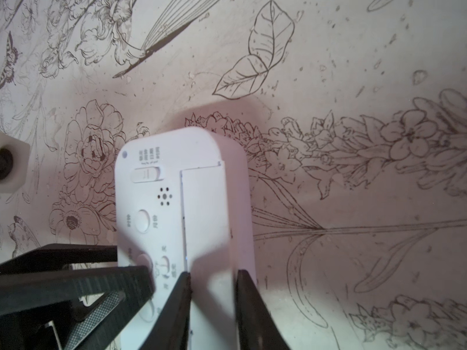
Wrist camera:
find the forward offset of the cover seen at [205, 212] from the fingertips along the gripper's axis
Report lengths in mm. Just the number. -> 13
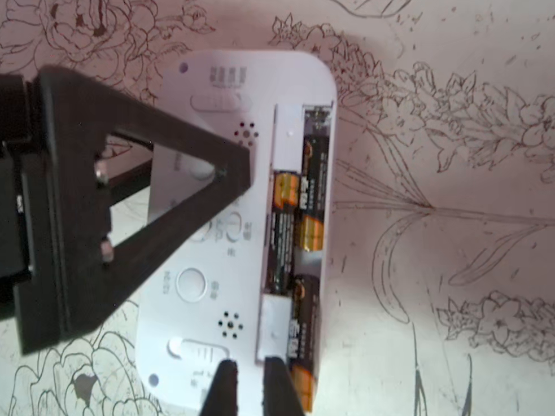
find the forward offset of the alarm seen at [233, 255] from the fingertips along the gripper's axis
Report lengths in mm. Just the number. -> 58
